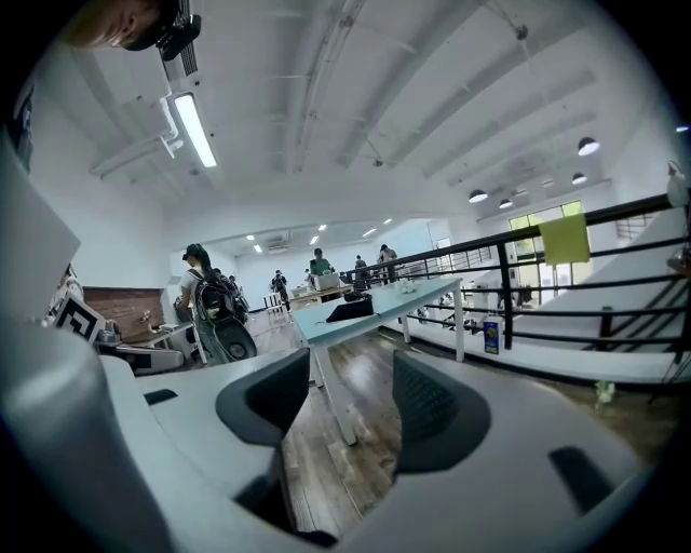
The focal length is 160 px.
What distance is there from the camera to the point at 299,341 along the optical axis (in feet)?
8.458

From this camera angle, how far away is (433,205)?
15.469 ft

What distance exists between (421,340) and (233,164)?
413.0 cm

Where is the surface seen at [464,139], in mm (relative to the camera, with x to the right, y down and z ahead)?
(2986, -3381, 2932)

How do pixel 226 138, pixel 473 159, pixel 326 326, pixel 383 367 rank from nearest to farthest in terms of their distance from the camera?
pixel 326 326 < pixel 383 367 < pixel 226 138 < pixel 473 159

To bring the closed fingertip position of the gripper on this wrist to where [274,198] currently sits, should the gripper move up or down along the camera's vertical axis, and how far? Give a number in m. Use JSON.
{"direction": "up", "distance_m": 1.561}

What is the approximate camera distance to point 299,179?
3.206 metres

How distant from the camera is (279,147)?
2.431 metres

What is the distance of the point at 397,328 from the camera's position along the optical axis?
6.868 feet

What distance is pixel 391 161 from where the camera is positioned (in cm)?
374.0

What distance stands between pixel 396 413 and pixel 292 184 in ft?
12.882

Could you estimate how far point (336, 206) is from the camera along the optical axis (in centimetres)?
348.8

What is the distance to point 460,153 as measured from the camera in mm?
3302

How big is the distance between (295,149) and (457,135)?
3.816 metres

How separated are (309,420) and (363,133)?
4164mm

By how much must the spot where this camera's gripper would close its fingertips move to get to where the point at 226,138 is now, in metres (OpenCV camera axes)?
(-1.887, -2.129, 1.642)

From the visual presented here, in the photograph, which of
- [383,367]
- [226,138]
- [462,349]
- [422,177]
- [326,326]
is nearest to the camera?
[326,326]

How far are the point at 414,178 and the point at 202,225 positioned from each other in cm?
563.2

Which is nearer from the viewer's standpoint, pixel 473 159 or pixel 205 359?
pixel 205 359

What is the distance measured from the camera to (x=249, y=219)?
9.206ft

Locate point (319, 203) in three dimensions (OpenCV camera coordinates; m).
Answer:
(-0.624, -1.481, 3.346)

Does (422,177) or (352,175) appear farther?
(422,177)

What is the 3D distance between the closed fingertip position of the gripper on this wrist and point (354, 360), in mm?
1809

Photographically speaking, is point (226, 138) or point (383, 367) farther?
point (226, 138)

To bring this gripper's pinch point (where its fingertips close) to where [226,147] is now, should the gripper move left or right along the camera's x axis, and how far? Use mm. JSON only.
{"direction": "left", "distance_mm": 1983}

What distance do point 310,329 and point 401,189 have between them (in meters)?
4.699

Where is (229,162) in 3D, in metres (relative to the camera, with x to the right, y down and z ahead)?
(-2.153, -1.992, 2.243)
